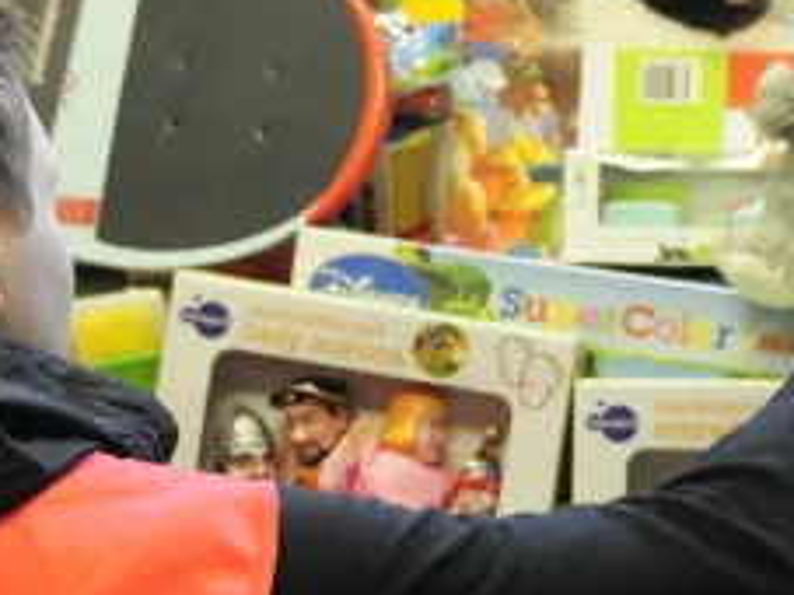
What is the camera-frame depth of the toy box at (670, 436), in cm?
149.1
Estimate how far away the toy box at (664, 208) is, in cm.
169.0
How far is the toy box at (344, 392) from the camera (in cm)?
156.5
